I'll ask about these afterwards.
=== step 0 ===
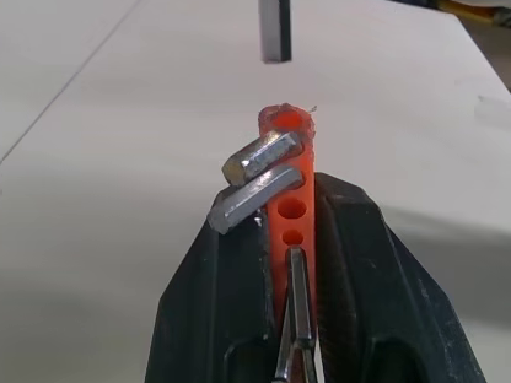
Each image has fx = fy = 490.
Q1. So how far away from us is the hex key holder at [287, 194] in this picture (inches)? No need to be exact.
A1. The scene depth at the hex key holder at [287, 194] is 3 inches.

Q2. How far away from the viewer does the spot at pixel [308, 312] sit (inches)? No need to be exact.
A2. The range from the camera to the spot at pixel [308, 312] is 3 inches.

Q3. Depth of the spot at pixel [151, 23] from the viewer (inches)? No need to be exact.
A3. The range from the camera to the spot at pixel [151, 23] is 17 inches.

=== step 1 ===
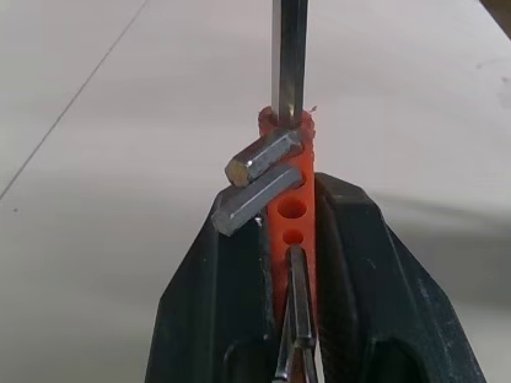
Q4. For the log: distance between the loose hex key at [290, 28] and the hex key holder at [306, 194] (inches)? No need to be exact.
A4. The 3D distance between the loose hex key at [290, 28] and the hex key holder at [306, 194] comes to 1 inch.

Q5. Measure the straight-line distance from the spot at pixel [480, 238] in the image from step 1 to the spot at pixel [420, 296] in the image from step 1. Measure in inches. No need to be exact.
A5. Taking depth into account, the spot at pixel [480, 238] in the image from step 1 and the spot at pixel [420, 296] in the image from step 1 are 9 inches apart.

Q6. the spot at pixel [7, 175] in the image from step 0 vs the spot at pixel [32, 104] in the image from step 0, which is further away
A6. Of the spot at pixel [7, 175] in the image from step 0 and the spot at pixel [32, 104] in the image from step 0, the camera is farther from the spot at pixel [32, 104] in the image from step 0.

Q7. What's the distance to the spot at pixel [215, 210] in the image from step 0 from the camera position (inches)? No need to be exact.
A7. Relative to the camera, the spot at pixel [215, 210] in the image from step 0 sits at a depth of 3 inches.

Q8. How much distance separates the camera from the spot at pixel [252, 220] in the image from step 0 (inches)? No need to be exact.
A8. The scene depth at the spot at pixel [252, 220] in the image from step 0 is 3 inches.

